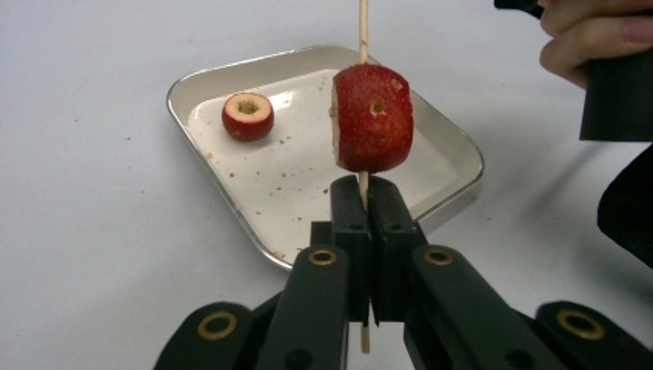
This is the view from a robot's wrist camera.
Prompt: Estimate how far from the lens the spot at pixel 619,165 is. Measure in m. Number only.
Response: 0.255

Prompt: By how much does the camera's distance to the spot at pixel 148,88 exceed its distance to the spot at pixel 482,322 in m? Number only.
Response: 0.164

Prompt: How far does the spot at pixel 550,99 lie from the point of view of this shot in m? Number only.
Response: 0.302

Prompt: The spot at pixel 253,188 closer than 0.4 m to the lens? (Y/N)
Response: Y.

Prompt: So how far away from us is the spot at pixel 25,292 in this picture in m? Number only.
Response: 0.130

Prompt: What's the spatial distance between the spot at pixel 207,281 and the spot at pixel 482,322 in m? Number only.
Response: 0.122

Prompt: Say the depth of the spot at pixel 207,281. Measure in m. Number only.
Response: 0.145

